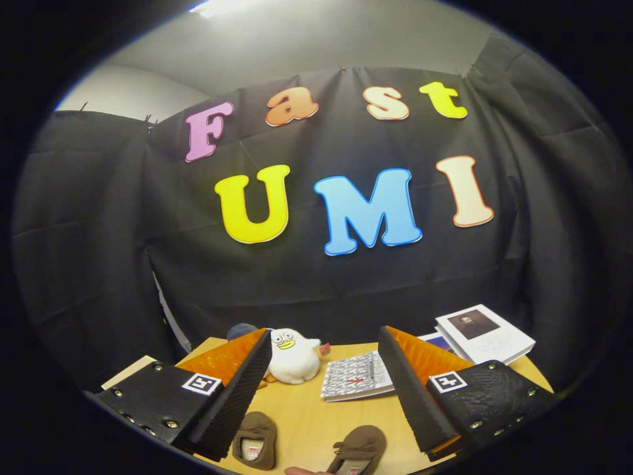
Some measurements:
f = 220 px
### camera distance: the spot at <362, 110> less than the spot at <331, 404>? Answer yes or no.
no

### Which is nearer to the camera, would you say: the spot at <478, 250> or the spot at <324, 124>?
The spot at <478, 250> and the spot at <324, 124> differ in depth, and the closer of them is the spot at <478, 250>.

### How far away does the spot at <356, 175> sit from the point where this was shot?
The range from the camera to the spot at <356, 175> is 0.709 metres.

